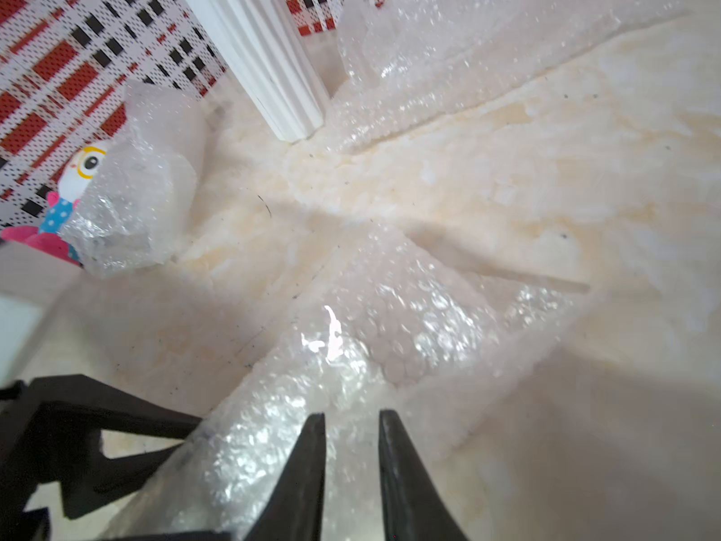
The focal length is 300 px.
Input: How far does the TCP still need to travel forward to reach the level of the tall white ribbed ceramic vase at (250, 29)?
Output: Roughly 10.9in
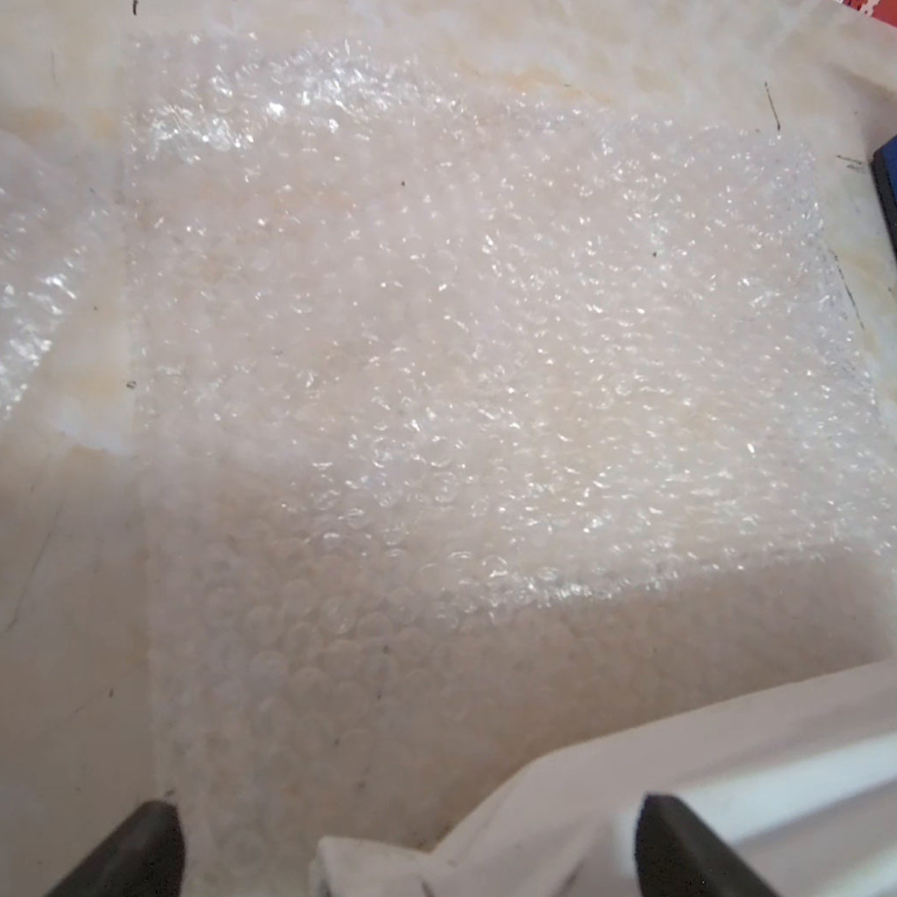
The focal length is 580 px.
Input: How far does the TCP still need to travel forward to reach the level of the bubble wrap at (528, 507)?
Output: Roughly 4.2in
